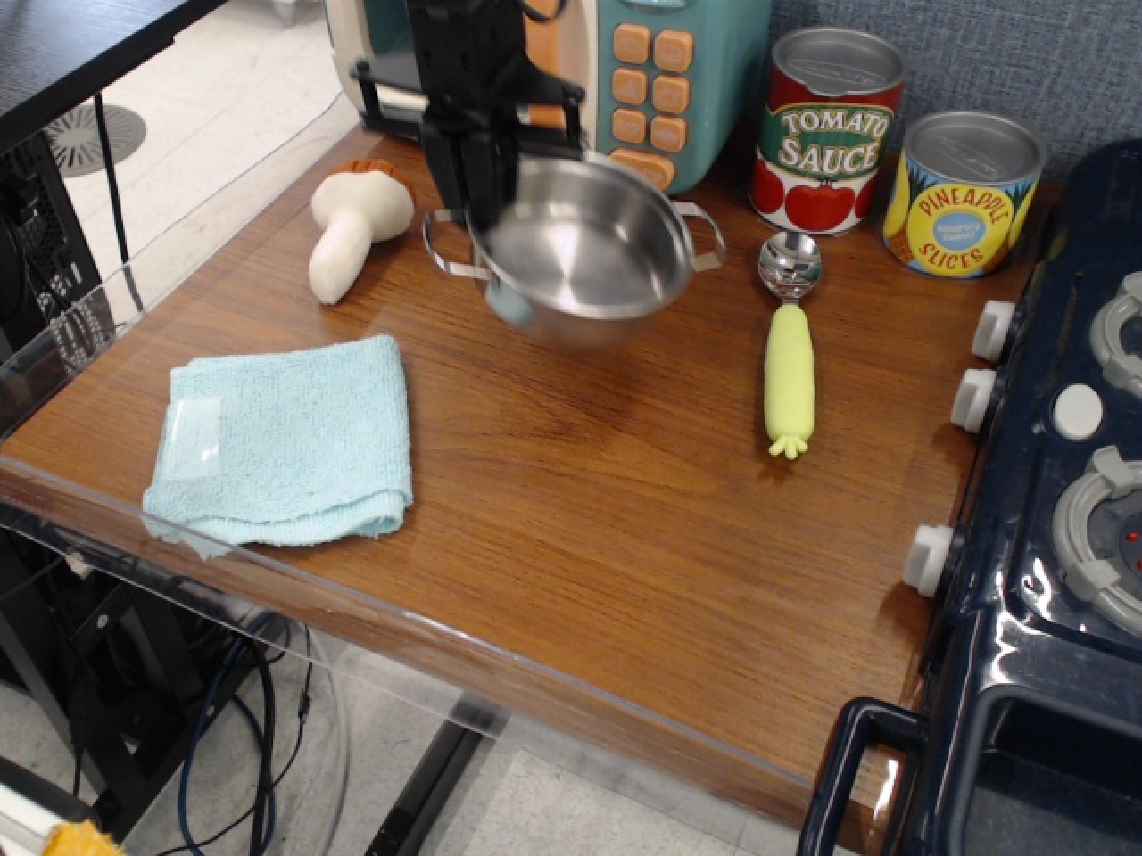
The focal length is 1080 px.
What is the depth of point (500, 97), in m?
0.424
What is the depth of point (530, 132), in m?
0.438
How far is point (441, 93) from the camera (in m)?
0.430
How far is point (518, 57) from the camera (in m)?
0.443
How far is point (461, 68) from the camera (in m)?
0.418
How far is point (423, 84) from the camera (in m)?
0.431
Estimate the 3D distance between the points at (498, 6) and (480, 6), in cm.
1.6
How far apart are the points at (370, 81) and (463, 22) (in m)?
0.059
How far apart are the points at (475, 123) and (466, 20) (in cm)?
5.2
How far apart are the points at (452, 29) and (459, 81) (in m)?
0.021
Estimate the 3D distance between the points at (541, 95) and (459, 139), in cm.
4.7
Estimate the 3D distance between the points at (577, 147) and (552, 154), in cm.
1.2
